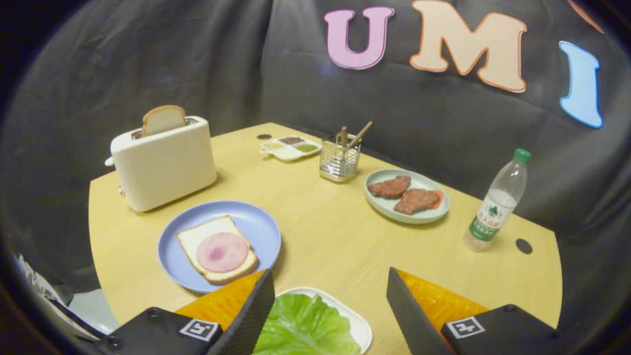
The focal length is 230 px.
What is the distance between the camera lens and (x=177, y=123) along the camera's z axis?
1.268ft

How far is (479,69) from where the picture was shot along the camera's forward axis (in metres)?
0.44

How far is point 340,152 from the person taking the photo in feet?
1.74

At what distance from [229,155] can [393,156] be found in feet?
1.82

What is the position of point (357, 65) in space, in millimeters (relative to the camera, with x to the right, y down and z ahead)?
(143, -466, 719)

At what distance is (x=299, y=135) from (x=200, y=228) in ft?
1.93

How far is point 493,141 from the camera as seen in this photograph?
0.50m

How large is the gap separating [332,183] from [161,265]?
1.423 ft

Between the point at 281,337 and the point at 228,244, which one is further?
the point at 228,244

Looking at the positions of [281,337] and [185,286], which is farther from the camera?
[185,286]

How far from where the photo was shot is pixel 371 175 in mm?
553

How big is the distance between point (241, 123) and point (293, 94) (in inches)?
12.63

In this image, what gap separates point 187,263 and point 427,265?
16.11 inches

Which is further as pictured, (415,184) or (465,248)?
(415,184)

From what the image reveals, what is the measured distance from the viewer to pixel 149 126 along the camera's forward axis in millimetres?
342

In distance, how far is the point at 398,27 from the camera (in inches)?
21.02

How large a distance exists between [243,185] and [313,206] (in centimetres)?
19.2

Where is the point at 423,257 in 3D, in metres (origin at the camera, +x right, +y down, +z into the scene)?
(0.193, 0.166, 0.351)

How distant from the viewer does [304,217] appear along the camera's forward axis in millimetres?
456

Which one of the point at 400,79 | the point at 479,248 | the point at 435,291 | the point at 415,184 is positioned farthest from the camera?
the point at 400,79

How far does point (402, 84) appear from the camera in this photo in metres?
0.64

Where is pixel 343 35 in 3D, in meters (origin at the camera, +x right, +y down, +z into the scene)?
(0.088, -0.613, 0.687)

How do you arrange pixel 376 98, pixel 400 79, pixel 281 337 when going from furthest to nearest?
1. pixel 376 98
2. pixel 400 79
3. pixel 281 337
